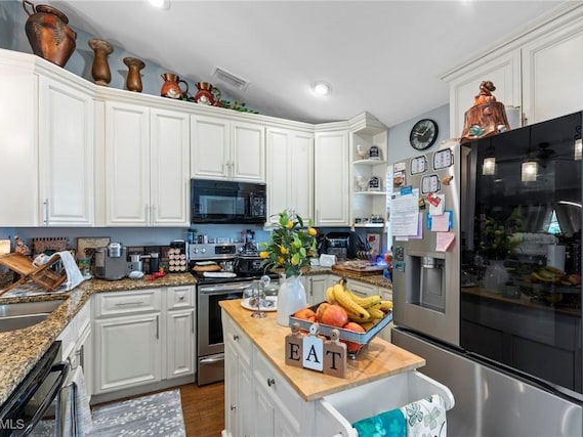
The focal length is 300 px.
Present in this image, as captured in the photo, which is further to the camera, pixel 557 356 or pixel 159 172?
pixel 159 172

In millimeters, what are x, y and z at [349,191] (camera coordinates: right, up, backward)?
(659, 302, -3374)

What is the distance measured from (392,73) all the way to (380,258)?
184 cm

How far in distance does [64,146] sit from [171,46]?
133 cm

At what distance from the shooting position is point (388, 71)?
247cm

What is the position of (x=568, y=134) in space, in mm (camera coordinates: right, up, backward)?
(966, 294, -1067)

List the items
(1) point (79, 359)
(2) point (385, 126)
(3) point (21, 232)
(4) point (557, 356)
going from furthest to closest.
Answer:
(2) point (385, 126)
(3) point (21, 232)
(1) point (79, 359)
(4) point (557, 356)

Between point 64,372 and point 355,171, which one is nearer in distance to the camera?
point 64,372

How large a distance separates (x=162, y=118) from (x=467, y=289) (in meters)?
2.74

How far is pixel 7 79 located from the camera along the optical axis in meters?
1.97

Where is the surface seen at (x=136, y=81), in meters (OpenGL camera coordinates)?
(-1.47, 1.30, -2.75)

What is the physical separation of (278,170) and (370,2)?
172 centimetres

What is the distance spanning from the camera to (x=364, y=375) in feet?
3.28

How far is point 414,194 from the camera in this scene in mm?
1657

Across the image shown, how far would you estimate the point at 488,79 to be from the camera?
6.22 ft

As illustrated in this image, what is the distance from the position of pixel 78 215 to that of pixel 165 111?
120 centimetres

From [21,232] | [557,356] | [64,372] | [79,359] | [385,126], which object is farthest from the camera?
[385,126]

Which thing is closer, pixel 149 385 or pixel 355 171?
pixel 149 385

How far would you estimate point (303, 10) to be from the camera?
6.77 ft

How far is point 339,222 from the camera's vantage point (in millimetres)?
3390

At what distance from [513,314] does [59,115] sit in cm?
306

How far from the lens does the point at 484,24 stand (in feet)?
6.05

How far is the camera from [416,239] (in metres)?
1.64
